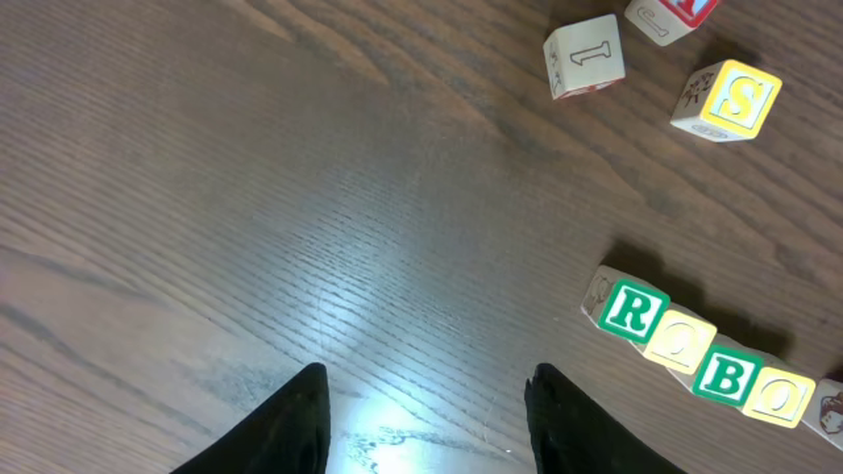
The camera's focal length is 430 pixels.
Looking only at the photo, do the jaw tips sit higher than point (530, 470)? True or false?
True
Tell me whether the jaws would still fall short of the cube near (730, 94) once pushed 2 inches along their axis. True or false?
True
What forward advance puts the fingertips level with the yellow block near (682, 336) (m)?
0.108 meters
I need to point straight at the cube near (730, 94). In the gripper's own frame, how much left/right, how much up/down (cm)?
Right by 14.7 centimeters / up by 4.5 centimeters
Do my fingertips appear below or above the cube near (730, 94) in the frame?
Below
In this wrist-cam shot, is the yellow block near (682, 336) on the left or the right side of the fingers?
Right
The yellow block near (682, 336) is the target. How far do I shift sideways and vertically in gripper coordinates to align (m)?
Right by 0.137 meters / down by 0.073 meters
